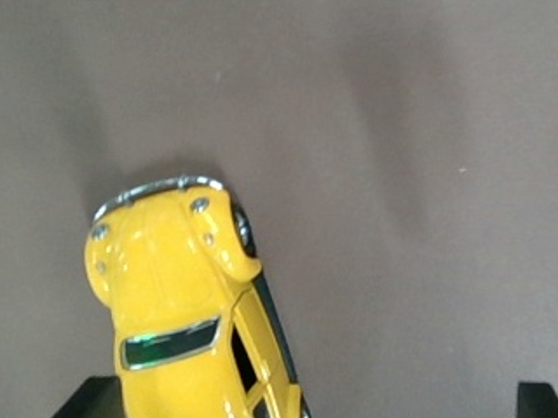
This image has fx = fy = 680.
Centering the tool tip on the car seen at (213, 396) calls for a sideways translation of 1.2 inches to the left.
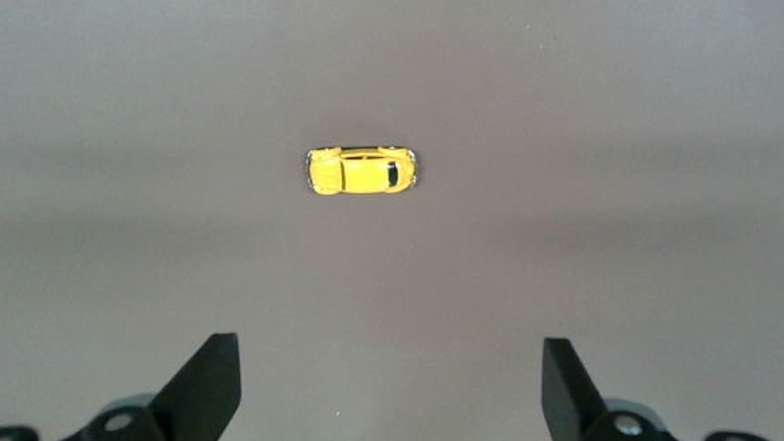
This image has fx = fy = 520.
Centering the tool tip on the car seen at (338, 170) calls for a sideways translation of 3.0 inches to the left.
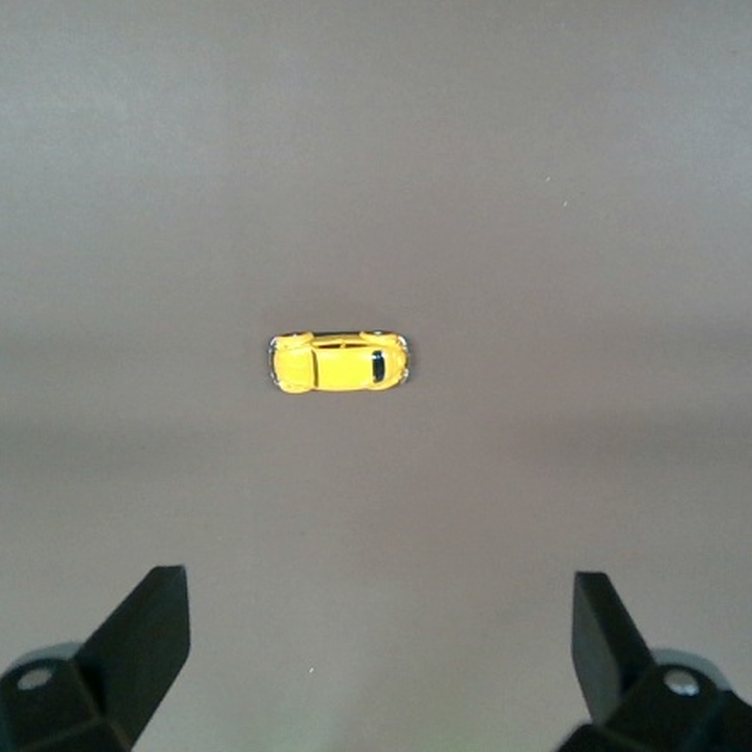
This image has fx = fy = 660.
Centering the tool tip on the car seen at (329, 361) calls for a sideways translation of 2.5 inches to the left.
